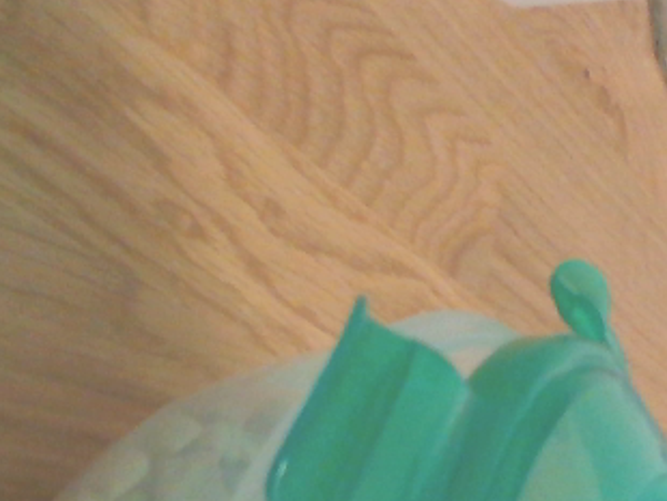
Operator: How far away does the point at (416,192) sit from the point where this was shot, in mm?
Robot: Maybe 375 mm.
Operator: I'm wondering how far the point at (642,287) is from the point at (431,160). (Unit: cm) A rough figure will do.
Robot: Just about 19 cm.
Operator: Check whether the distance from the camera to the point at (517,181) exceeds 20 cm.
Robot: yes
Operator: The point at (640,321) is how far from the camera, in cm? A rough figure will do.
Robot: About 53 cm from the camera.
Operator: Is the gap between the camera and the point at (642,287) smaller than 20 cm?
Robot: no
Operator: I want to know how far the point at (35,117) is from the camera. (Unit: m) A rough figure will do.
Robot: The camera is 0.25 m from the point at (35,117).
